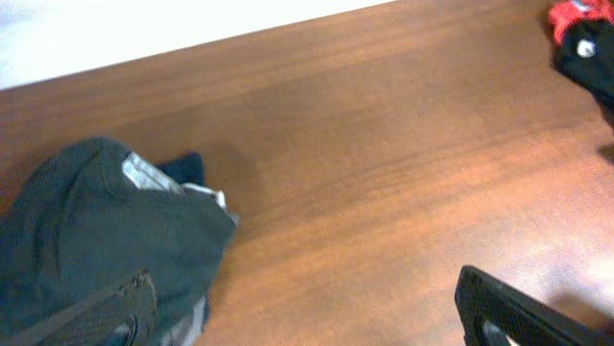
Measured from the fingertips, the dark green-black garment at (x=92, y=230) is 34.8 centimeters away.
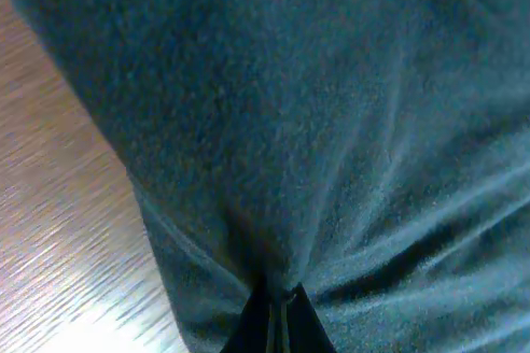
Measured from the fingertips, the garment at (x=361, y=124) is 7.8 centimeters away.
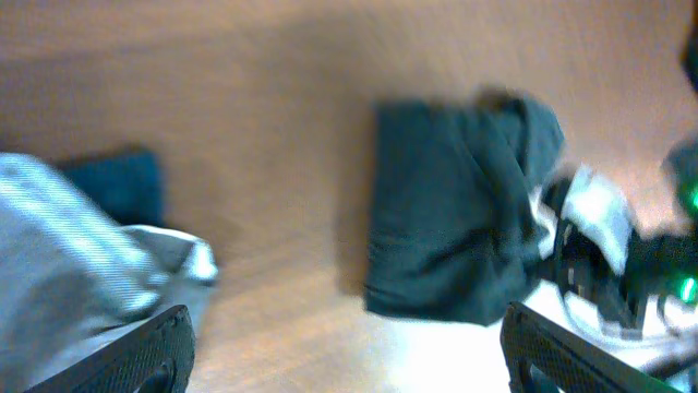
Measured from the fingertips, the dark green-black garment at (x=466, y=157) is 35.6 centimeters away.
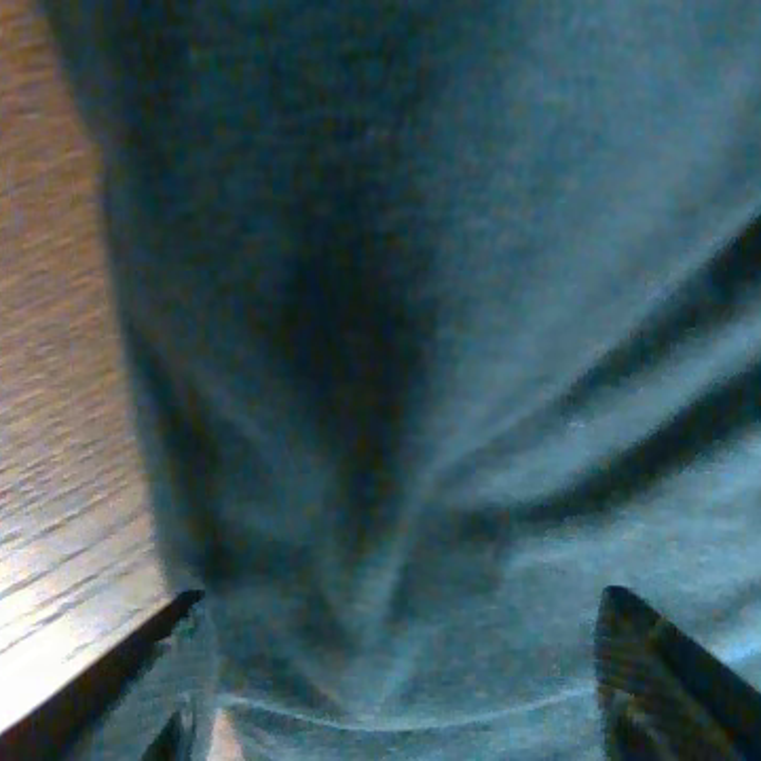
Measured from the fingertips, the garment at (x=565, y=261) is 7.8 centimeters away.
